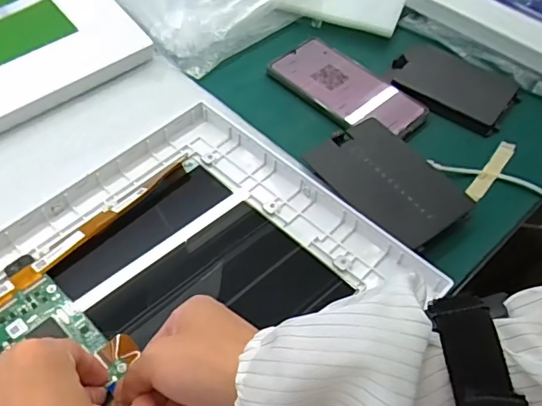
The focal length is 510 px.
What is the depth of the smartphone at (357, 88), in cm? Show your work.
Opposite edges: (288, 52), (411, 132)
True size across the view ≈ 13.7 cm
Size in the image = √((411 − 288)² + (132 − 52)²) = 147 px
Distance = focal length × true size ÷ size in the image = 510 × 13.7 ÷ 147 = 47.5 cm
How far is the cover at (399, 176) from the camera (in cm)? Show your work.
Opposite edges: (333, 135), (447, 228)
True size across the view ≈ 11.7 cm
Size in the image = √((447 − 333)² + (228 − 135)²) = 147 px
Distance = focal length × true size ÷ size in the image = 510 × 11.7 ÷ 147 = 40.6 cm
